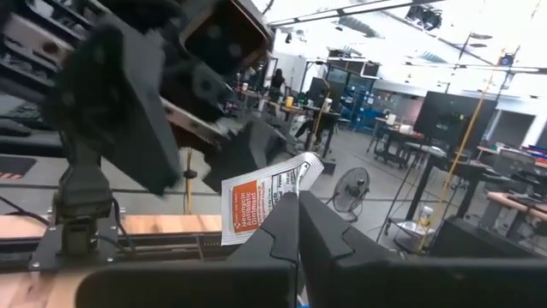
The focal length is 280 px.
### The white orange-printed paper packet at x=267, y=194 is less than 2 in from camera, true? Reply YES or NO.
NO

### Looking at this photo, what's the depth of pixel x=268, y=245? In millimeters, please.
63

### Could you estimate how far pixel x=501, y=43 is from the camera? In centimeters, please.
417.8

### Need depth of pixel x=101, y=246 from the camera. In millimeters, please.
518

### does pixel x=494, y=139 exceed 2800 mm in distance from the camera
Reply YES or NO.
YES

